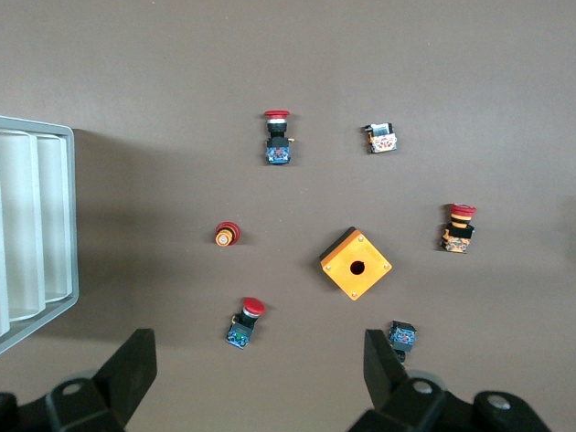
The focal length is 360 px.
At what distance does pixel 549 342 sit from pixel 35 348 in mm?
890

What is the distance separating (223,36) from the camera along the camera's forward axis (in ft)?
1.72

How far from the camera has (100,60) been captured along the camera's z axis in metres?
0.53

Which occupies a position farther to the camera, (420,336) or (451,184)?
(420,336)

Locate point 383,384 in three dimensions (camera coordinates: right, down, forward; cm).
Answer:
(3.3, 5.8, 12.0)

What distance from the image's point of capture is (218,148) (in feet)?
1.80

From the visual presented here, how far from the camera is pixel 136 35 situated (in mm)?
523

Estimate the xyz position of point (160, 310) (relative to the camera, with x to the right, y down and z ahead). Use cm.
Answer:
(-21.4, 15.8, 59.1)

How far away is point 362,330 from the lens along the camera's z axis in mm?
602

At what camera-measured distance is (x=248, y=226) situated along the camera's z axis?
57.0 centimetres

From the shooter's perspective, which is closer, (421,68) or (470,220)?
(421,68)

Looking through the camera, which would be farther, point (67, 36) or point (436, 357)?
point (436, 357)

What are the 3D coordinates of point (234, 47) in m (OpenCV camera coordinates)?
(-0.079, -0.249, 0.527)

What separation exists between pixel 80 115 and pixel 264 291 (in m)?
0.40

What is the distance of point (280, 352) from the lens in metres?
0.61

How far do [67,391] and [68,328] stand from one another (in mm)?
599

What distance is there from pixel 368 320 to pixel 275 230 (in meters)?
0.22

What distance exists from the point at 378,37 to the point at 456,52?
0.399 feet

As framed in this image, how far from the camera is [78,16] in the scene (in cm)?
51.8

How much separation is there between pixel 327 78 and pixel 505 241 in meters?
0.39

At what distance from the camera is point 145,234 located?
57.0 centimetres
